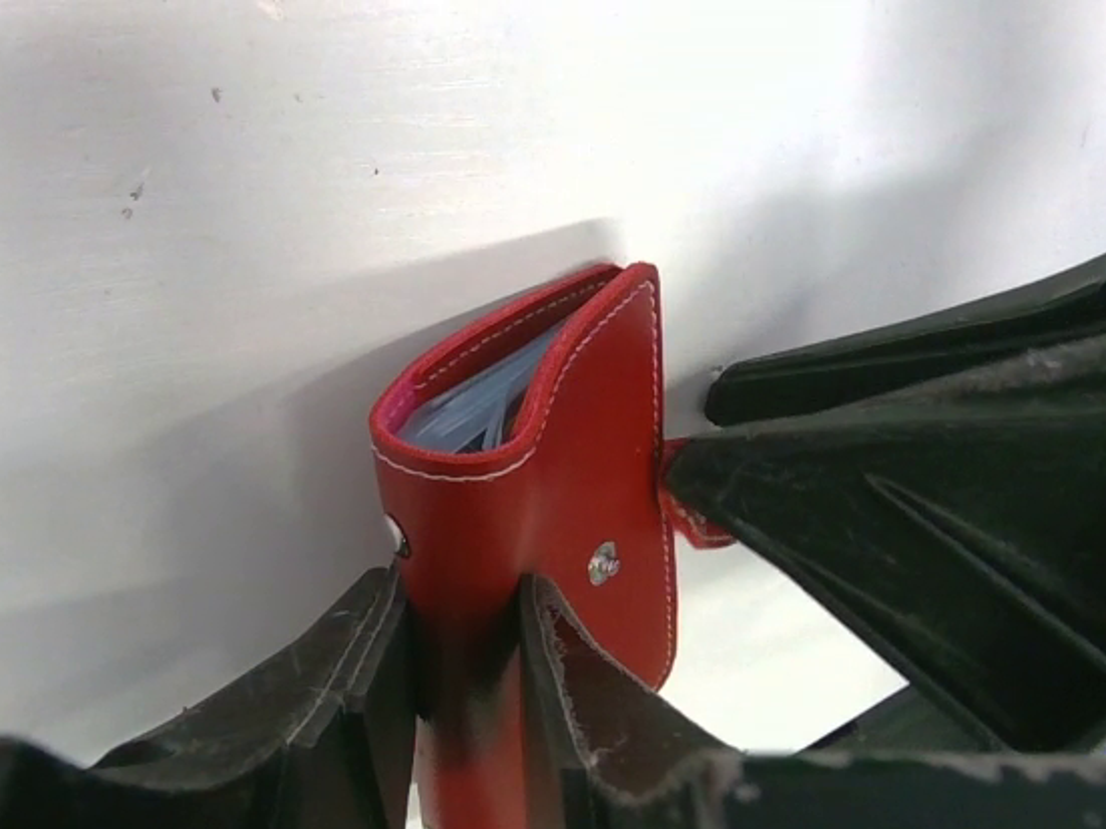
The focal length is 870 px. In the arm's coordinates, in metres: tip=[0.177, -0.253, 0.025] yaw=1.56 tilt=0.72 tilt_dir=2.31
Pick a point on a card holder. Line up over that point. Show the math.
Card holder: pixel (532, 502)
Spot straight below the gripper: (409, 540)
Error right in the image ≈ 0.001 m
Error up in the image ≈ 0.022 m
Image right, in the arm's axes = (cos(yaw), sin(yaw)) = (cos(1.56), sin(1.56)) = (0.011, 1.000)
Image up, in the arm's axes = (-sin(yaw), cos(yaw)) = (-1.000, 0.011)
Move = error right × image right + error up × image up = 0.001 × (0.011, 1.000) + 0.022 × (-1.000, 0.011) = (-0.022, 0.001) m
Target = tip + move = (0.177, -0.253) + (-0.022, 0.001) = (0.155, -0.252) m
Length of the move = √((-0.022)² + 0.001²) = 0.022 m
Lined up before the move (within 0.02 m)? 0.022 ≥ 0.02, so no
